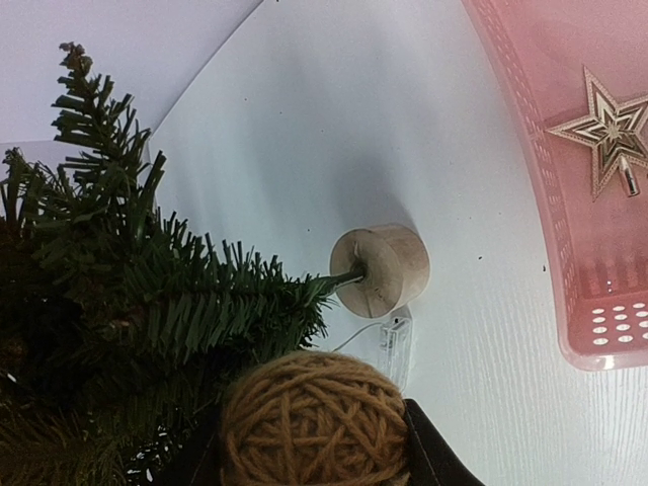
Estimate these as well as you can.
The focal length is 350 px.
> Which way, up or down in the image, would the gold star ornament have to slide to end up at the brown twine ball?
down
> The brown twine ball is fixed. To meet it, should the gold star ornament go farther from the camera or closer to the camera? Reply with one of those two words.
closer
> Compared to the gold star ornament, is the pink basket at 541,43 down or up on screen?
up
> From the camera's point of view, does the brown twine ball need to move closer or farther to get to the pink basket at 541,43?
farther
